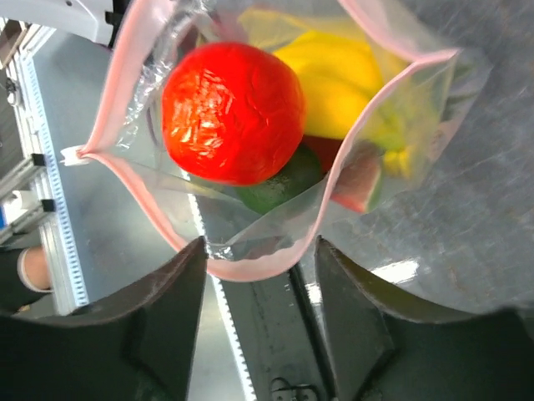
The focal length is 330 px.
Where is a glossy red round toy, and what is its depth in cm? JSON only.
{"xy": [234, 108], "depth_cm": 14.7}
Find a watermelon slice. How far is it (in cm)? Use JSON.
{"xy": [356, 192], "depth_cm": 20.9}
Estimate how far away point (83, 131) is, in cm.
65.6
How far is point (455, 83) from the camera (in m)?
0.33
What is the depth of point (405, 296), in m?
0.08
